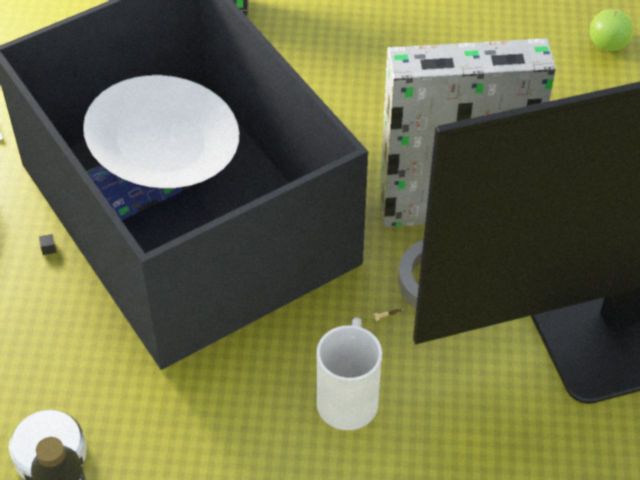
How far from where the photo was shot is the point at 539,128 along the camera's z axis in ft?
4.064

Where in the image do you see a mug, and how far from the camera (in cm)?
(348, 361), 153.9 cm

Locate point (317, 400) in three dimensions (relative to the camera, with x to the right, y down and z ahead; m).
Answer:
(-0.003, 0.191, 1.530)

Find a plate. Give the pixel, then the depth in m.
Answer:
(161, 131), 1.658 m

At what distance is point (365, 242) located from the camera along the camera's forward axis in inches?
66.99

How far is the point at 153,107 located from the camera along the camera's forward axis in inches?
66.22

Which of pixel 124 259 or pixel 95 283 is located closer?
pixel 124 259

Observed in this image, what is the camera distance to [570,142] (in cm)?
127.0

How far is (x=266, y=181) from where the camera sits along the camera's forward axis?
176.3 centimetres

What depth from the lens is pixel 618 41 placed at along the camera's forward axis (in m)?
1.890

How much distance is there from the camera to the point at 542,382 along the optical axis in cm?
156.8

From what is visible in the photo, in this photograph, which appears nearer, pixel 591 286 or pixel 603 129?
pixel 603 129

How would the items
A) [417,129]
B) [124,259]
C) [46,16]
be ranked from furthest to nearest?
1. [46,16]
2. [417,129]
3. [124,259]

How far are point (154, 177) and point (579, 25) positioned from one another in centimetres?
74.5

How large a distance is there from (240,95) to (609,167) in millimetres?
620

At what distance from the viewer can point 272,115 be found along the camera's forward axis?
1.700m

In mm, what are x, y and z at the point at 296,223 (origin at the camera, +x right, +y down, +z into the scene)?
(-28, -20, 1525)

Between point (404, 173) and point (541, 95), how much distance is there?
0.203 m

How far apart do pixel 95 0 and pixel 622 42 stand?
0.804m
